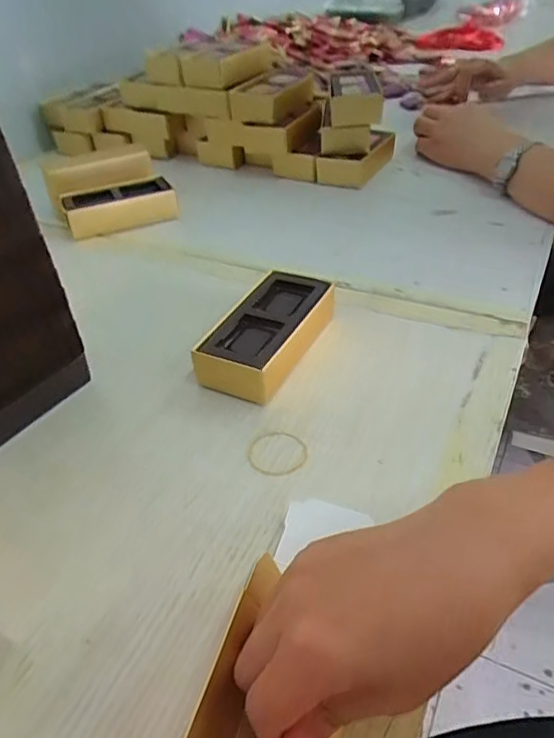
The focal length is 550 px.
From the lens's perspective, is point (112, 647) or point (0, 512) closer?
point (112, 647)

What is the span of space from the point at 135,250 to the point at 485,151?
39.8 cm

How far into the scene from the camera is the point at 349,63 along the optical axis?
1.04m

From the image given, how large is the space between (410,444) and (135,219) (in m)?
0.39

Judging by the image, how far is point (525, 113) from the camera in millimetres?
884

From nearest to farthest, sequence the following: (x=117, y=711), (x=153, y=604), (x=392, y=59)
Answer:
(x=117, y=711), (x=153, y=604), (x=392, y=59)

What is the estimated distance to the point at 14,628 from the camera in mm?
254

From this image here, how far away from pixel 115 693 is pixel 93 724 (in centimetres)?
1.4

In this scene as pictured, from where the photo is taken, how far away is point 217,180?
0.69 metres

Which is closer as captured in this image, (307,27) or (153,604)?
(153,604)

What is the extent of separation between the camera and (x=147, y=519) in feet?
0.98

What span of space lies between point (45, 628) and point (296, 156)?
54.4 cm

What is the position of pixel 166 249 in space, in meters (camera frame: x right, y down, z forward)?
(-0.109, -0.117, 0.540)

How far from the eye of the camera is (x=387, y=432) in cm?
34.4

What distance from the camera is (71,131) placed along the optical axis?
0.77m

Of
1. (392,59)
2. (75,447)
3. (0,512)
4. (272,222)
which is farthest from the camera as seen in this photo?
(392,59)

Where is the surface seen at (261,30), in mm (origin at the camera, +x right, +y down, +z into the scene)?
(-31, -685, 1111)

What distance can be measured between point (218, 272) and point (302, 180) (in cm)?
21.5

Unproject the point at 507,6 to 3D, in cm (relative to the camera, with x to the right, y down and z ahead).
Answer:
(60.7, -95.2, 144.7)

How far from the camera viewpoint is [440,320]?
16.74 inches

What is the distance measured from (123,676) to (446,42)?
4.533 ft

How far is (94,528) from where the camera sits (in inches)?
11.60
